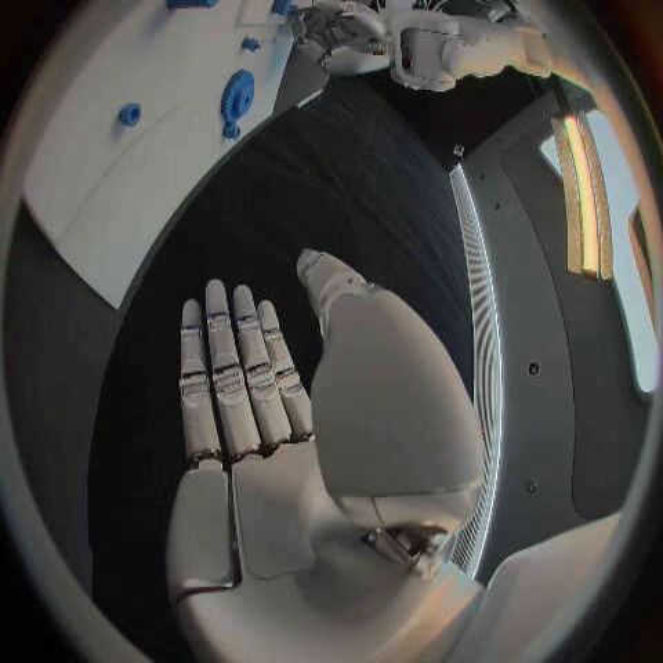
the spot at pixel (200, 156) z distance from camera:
15.9 cm.
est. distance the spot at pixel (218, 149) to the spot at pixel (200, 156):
3.9 cm.
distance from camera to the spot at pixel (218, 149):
18.5 cm.
